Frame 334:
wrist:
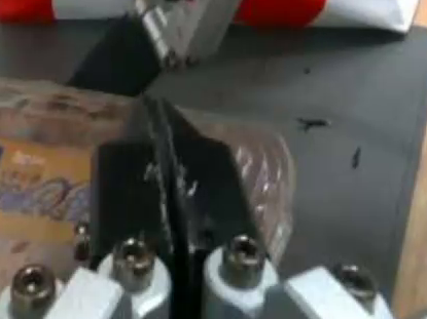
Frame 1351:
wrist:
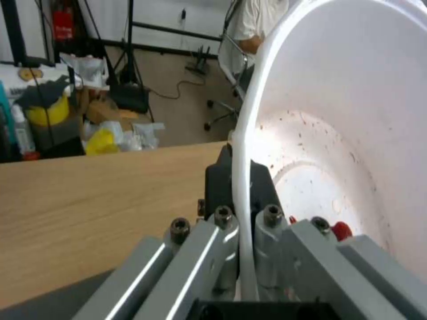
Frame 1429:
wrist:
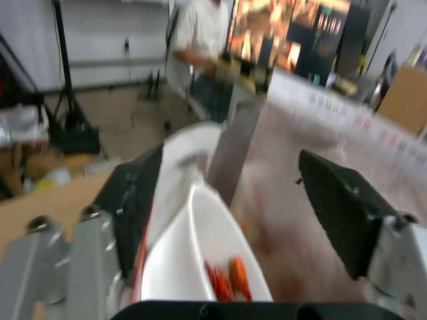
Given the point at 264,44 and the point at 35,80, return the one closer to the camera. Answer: the point at 264,44
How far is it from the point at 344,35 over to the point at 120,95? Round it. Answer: 94 in
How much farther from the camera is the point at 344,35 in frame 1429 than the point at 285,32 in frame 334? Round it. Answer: 39 in
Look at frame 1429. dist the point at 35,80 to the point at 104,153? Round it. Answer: 41 in
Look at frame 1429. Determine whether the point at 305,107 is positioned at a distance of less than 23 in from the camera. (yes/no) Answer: yes
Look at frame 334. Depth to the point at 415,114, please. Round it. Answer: 9 in
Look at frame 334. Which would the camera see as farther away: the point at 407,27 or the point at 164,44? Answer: the point at 407,27
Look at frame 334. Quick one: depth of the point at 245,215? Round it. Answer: 4 in
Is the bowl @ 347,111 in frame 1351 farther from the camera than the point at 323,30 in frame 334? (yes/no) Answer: no
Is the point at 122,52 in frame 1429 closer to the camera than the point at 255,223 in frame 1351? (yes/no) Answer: no
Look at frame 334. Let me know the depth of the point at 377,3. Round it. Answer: 11 in
